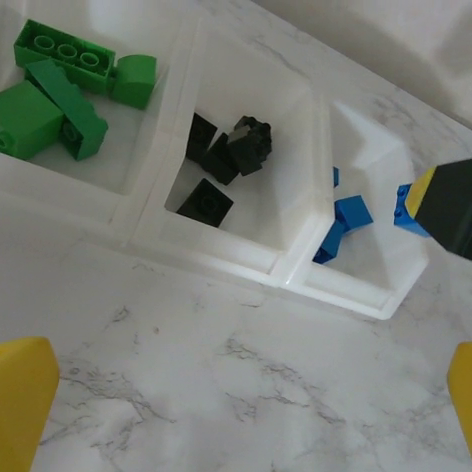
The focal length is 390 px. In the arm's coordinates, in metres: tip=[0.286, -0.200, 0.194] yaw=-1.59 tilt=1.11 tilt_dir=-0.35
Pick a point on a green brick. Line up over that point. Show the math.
Green brick: pixel (17, 122)
Where the gripper would land: (87, 409)
Offset right in the picture: about -0.082 m
Offset up in the picture: about 0.157 m
Picture right, in the arm's axes = (cos(yaw), sin(yaw)) = (cos(-1.59), sin(-1.59)) = (-0.019, -1.000)
Picture up, in the arm's axes = (-sin(yaw), cos(yaw)) = (1.000, -0.019)
Move = offset right * picture right + offset up * picture up = -0.082 * (-0.019, -1.000) + 0.157 * (1.000, -0.019) = (0.159, 0.079) m
New position = tip + move = (0.286, -0.200) + (0.159, 0.079) = (0.445, -0.121) m
Length of the move = sqrt(0.159^2 + 0.079^2) = 0.178 m
Lined up before the move (within 0.02 m)? 0.178 >= 0.02, so no
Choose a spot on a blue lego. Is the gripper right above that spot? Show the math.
Blue lego: pixel (353, 215)
Where the gripper would land: (87, 409)
Offset right in the picture: about 0.205 m
Offset up in the picture: about 0.184 m
Picture right, in the arm's axes = (cos(yaw), sin(yaw)) = (cos(-1.59), sin(-1.59)) = (-0.019, -1.000)
Picture up, in the arm's axes = (-sin(yaw), cos(yaw)) = (1.000, -0.019)
Move = offset right * picture right + offset up * picture up = 0.205 * (-0.019, -1.000) + 0.184 * (1.000, -0.019) = (0.180, -0.208) m
New position = tip + move = (0.286, -0.200) + (0.180, -0.208) = (0.466, -0.408) m
Length of the move = sqrt(0.180^2 + (-0.208)^2) = 0.275 m
Lined up (within 0.02 m)? 0.275 >= 0.02, so no
